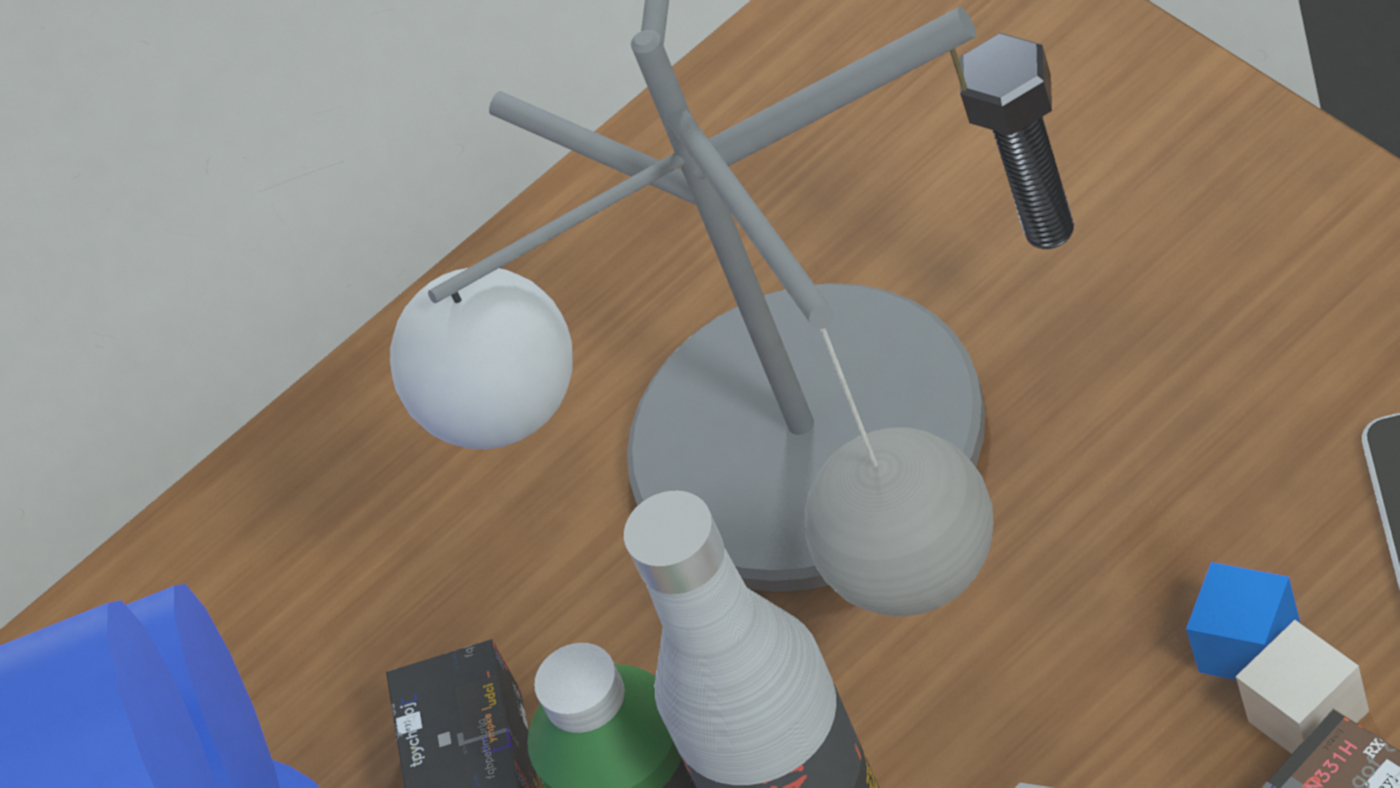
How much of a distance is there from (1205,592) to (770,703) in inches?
8.24

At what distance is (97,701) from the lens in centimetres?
122.2

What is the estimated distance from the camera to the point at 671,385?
5.215ft

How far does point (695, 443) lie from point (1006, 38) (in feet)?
0.79

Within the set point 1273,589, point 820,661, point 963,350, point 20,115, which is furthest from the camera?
point 20,115

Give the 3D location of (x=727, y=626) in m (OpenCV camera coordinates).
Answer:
(0.009, 0.078, 1.295)

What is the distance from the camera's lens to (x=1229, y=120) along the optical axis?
1.61 m

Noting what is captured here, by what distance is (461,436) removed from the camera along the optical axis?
139.3 cm

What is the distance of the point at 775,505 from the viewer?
153.9 cm

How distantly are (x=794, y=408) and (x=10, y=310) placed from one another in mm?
1174

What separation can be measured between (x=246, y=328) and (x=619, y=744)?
119.0cm

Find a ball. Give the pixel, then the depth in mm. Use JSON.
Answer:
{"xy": [482, 361], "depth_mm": 1375}

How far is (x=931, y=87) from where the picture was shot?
166.9 cm

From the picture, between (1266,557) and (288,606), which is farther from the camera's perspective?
(288,606)

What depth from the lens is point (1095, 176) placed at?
1615mm

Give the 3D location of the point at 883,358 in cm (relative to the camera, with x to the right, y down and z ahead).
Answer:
(7.5, -1.4, 156.9)

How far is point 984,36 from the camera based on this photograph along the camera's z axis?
167.8 centimetres

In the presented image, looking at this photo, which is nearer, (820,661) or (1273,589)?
(820,661)
